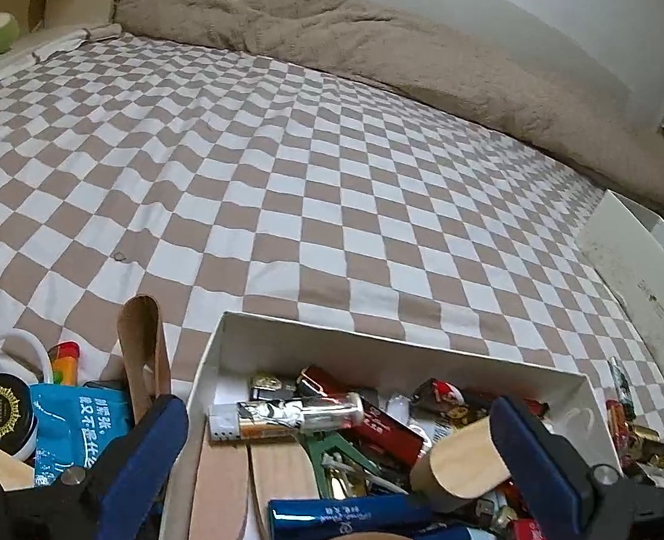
* **pixel (x=378, y=218) observed depth (cm):** 38.2
* **pixel (x=282, y=382) ↔ pixel (x=432, y=379) distance (cm):** 8.8
* **depth at pixel (x=432, y=379) (cm):** 20.2
* **depth reading for pixel (x=184, y=536) (cm):** 11.6
* **pixel (x=55, y=303) to pixel (x=191, y=189) dist (cm):** 17.8
* **camera-to-pixel (x=282, y=382) distance (cm):** 20.0
